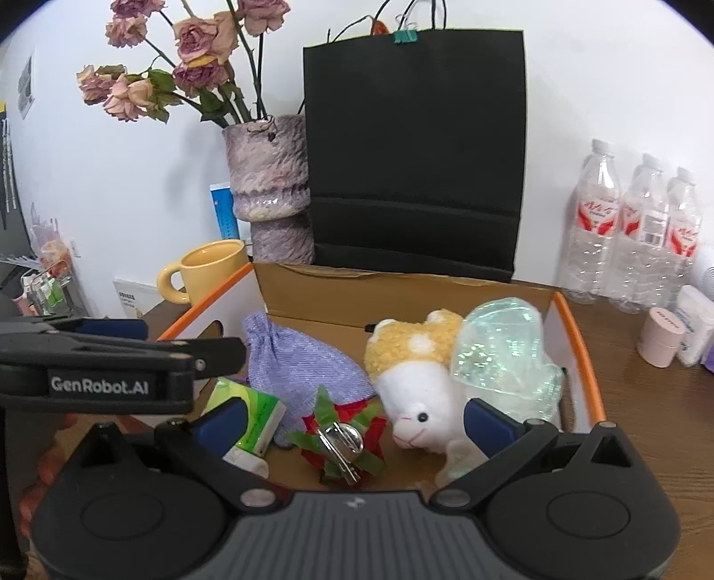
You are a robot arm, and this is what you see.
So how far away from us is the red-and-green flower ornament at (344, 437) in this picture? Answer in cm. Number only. 20.5
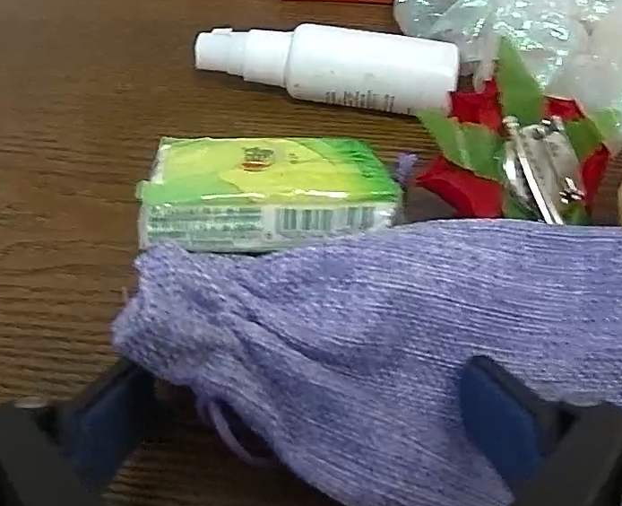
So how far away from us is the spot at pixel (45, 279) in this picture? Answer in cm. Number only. 18.9
